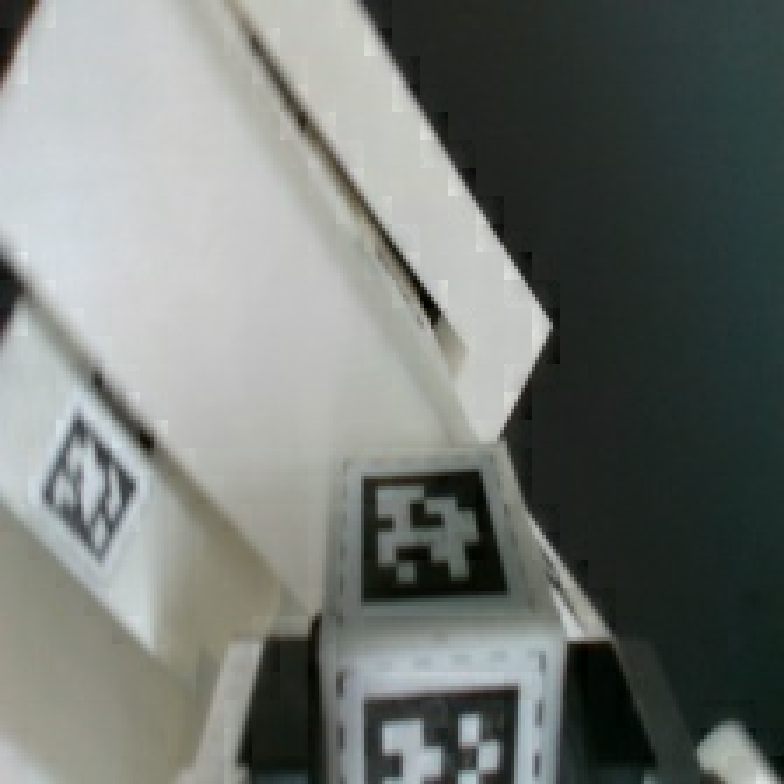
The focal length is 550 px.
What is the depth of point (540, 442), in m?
0.218
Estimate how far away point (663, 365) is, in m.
0.221
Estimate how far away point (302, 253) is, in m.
0.087
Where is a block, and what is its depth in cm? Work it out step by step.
Location: (442, 645)
Edge pixels: (323, 614), (554, 614)
Size in the image = 554 - 323 = 231 px
Real size ≈ 2.8 cm
Distance = focal length × real size / size in the image = 550 × 2.8 / 231 = 6.7 cm
